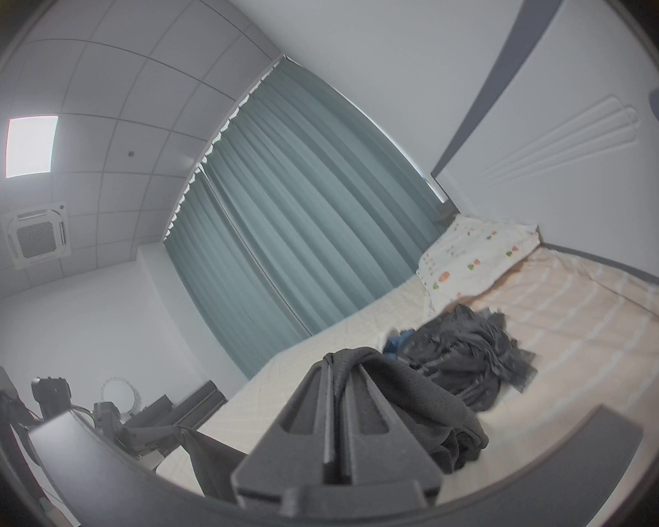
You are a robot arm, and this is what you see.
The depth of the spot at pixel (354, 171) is 1480 millimeters.
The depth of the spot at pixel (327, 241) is 1682 millimeters.
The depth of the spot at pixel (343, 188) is 1536 millimeters.
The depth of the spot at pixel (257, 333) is 2240 millimeters.
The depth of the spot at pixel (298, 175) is 1640 millimeters.
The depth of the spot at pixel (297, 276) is 1861 millimeters.
